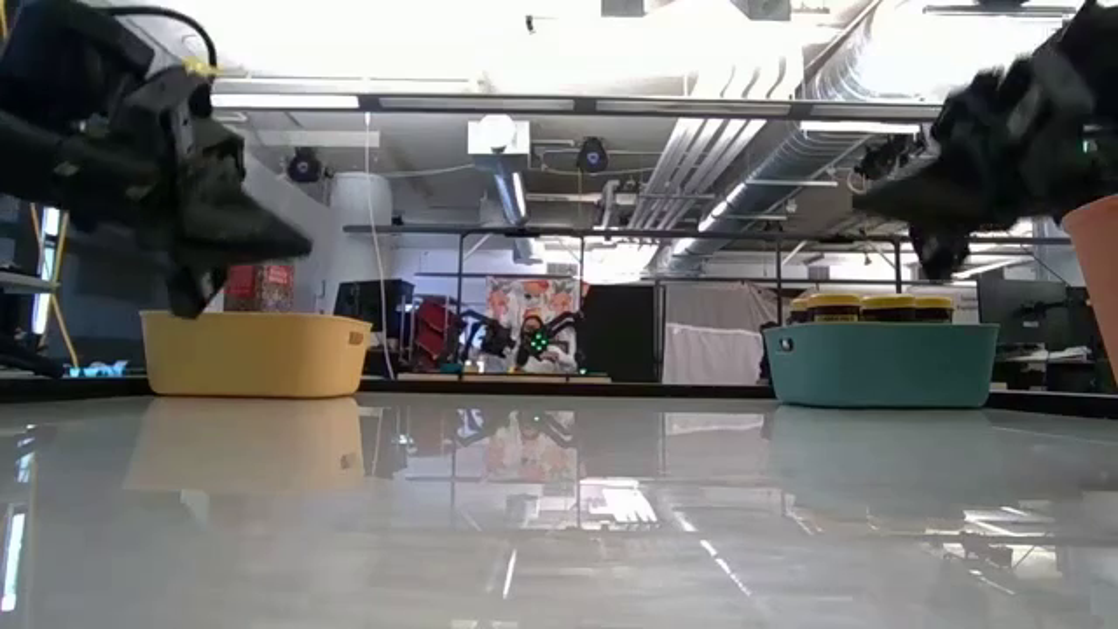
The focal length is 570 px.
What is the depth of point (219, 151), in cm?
42.6
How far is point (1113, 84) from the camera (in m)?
0.374
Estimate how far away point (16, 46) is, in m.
0.357
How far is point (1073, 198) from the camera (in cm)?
37.4
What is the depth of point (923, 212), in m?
0.399
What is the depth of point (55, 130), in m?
0.363
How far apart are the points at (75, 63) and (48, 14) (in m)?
0.031
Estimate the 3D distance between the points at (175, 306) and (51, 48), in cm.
17.7
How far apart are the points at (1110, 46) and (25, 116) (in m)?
0.705
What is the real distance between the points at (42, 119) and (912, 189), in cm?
57.5
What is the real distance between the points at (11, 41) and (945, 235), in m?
0.650
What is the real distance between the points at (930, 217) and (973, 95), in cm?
9.6
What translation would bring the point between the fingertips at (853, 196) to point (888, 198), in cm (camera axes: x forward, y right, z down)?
-1.6, 1.6, 0.4
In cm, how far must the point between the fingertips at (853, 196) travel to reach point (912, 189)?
3.6
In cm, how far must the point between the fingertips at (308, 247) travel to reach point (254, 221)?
3.8
